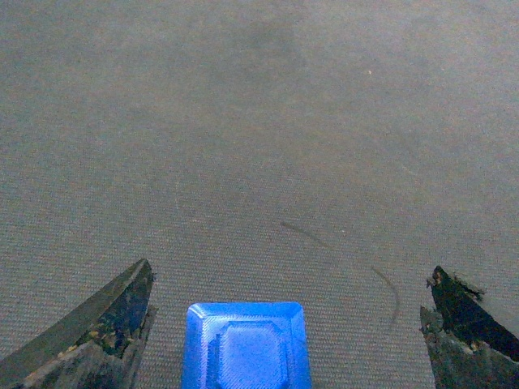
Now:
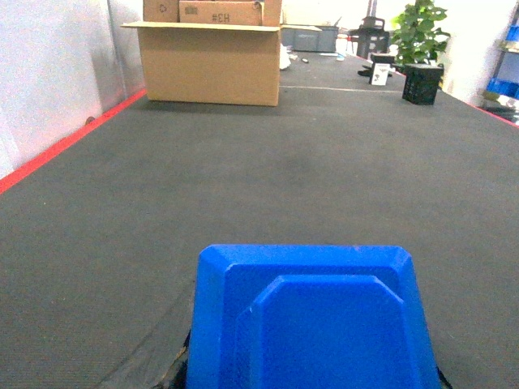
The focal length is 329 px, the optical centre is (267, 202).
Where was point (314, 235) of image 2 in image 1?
[263, 203]
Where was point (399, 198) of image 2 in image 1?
[438, 125]
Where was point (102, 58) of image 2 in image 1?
out of view
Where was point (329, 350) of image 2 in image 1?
moved
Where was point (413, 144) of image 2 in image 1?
[471, 19]
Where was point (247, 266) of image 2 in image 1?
moved
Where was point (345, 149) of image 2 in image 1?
[359, 17]
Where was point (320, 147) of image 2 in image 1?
[319, 10]
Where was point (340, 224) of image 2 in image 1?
[320, 179]
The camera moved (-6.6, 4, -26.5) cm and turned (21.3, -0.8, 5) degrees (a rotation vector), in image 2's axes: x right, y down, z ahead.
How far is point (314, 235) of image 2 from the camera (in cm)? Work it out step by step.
Match in image 1: (263, 203)
Lens distortion: small
Without the rotation = (263, 203) rotated by (-21.3, 0.8, -5) degrees = (273, 331)
Shift in y = 331 - 235 = 96 px
Pixels from centre = 331 - 202 = 129 px
Depth = (focal length * move down - pixels from centre * move ahead) / shift = (329 * 4 - 129 * (-26.5)) / 96 = (1316 - (-3418.5)) / 96 = 4734.5 / 96 = 49.3 cm
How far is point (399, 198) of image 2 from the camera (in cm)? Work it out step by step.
Match in image 1: (438, 125)
Lens distortion: small
Without the rotation = (438, 125) rotated by (-21.3, 0.8, -5) degrees = (438, 234)
Shift in x = 438 - 399 = 39 px
Pixels from centre = 438 - 267 = 171 px
Depth = (focal length * move right - pixels from centre * move ahead) / shift = (329 * (-6.6) - 171 * (-26.5)) / 39 = (-2171.4 - (-4531.5)) / 39 = 2360.1 / 39 = 60.5 cm
